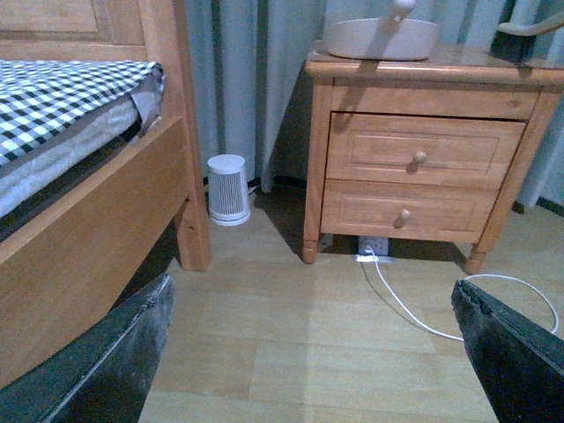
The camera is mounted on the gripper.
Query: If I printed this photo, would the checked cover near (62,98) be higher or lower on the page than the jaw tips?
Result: higher
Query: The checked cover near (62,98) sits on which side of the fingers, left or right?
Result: left
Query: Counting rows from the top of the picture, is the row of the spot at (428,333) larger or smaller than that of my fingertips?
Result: larger
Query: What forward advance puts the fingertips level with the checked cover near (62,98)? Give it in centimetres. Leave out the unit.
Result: 34.8
